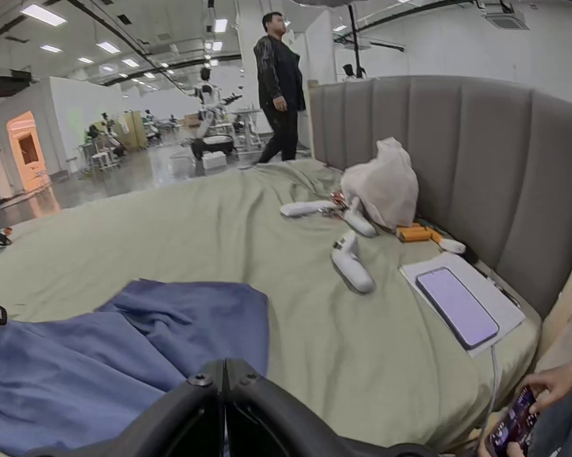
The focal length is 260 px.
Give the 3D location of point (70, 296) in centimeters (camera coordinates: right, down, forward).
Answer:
(-42.9, 13.4, 37.7)

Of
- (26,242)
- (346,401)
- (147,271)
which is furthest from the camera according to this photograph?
(26,242)

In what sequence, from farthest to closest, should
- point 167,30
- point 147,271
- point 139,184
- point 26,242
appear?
1. point 167,30
2. point 139,184
3. point 26,242
4. point 147,271

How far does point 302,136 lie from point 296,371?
4190 mm

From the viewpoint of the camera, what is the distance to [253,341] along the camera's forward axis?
313 millimetres

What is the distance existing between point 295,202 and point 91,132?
21.331 feet

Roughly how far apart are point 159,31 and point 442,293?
28.725 ft

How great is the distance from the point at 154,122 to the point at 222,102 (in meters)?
3.82

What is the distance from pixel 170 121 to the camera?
20.966 feet

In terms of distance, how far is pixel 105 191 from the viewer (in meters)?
3.10

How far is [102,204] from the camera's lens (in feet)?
2.98

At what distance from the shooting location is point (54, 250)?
56.0 centimetres

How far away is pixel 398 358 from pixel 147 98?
8338 mm

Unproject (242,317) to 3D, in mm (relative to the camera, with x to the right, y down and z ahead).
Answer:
(-59, 126, 348)

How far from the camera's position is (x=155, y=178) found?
11.062 feet

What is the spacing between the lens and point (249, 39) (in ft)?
16.30

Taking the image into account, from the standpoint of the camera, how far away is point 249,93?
214.04 inches

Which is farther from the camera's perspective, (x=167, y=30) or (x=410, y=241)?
(x=167, y=30)

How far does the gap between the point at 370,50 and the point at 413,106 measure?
10.24 meters

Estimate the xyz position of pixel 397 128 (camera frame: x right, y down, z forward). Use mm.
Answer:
(309, -266, 636)

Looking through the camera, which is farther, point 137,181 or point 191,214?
point 137,181

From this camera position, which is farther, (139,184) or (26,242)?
(139,184)

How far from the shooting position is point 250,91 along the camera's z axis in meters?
5.40
